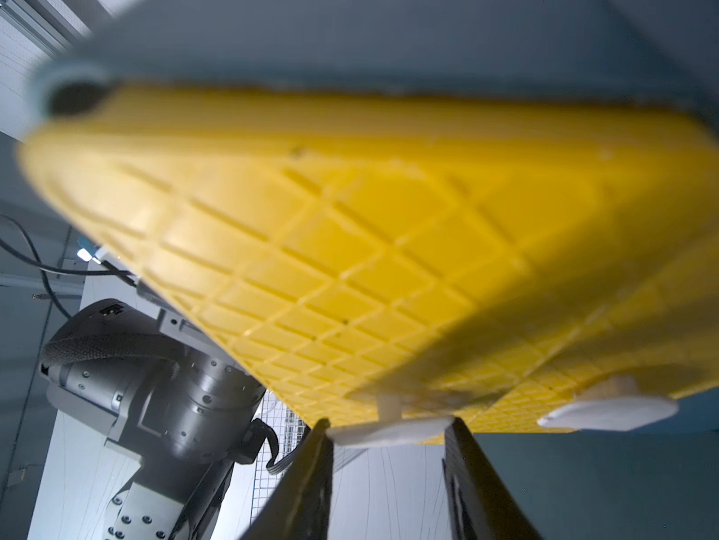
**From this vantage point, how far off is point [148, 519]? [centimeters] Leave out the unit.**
21.6

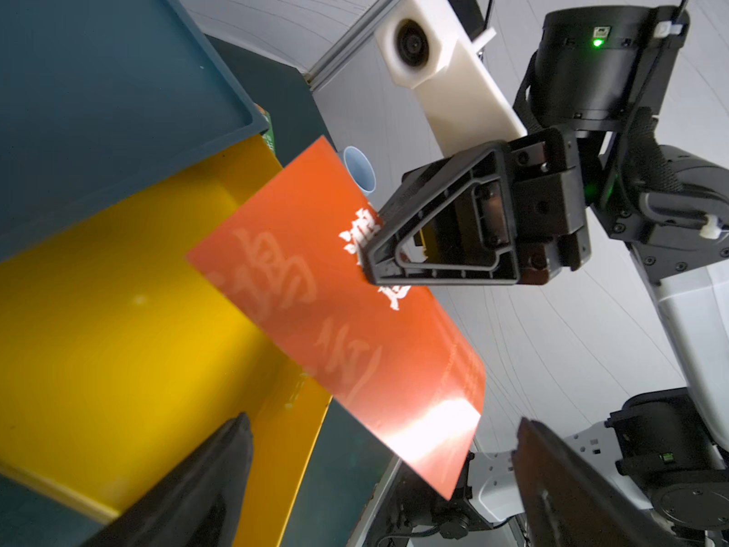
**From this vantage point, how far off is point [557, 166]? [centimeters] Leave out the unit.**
12.6

